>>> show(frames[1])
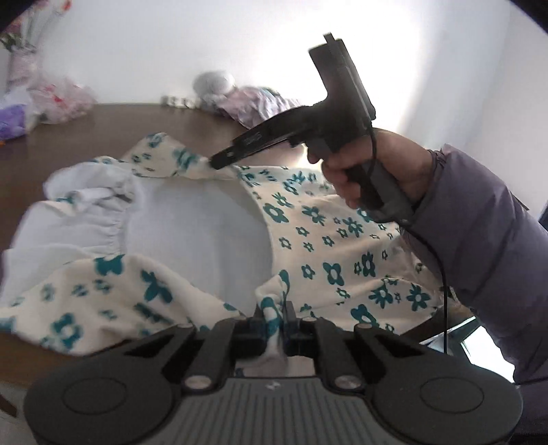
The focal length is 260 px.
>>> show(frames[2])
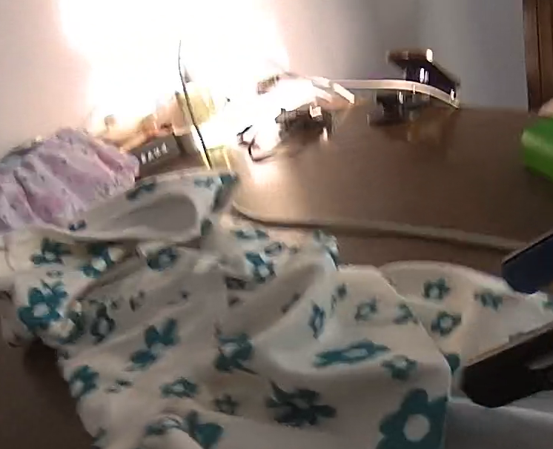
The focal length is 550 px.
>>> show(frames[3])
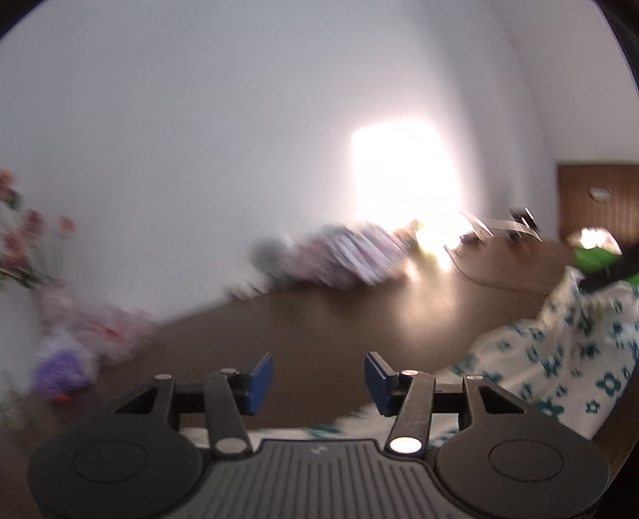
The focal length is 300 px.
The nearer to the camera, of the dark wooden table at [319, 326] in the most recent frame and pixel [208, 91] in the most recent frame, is the dark wooden table at [319, 326] in the most recent frame.
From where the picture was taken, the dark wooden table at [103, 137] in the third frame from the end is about 0.43 meters away.
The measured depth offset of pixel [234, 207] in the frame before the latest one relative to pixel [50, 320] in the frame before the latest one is 0.19 meters.
